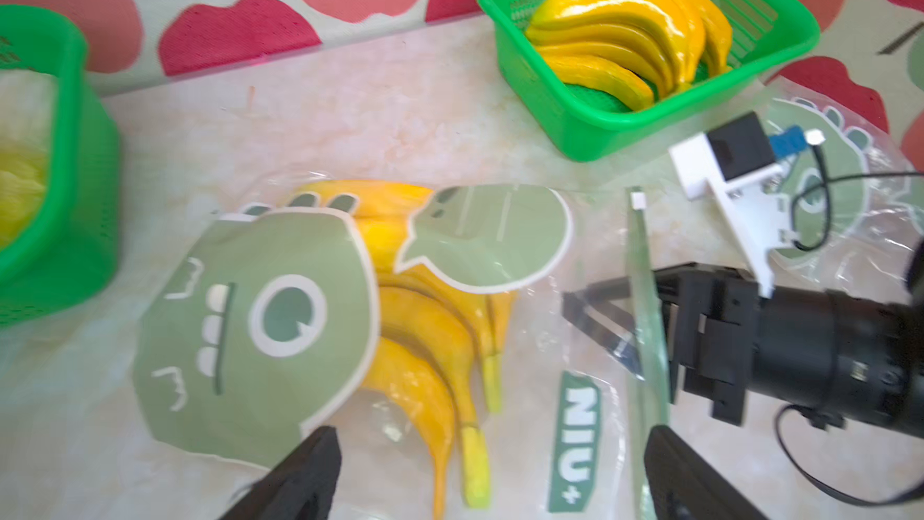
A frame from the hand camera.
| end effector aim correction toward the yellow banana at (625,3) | Right: 5.5 inches; up: 5.3 inches |
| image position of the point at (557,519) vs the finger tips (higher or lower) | Lower |
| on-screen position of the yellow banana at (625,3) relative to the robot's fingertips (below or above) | Above |
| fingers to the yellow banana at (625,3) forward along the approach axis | 15.3 inches |
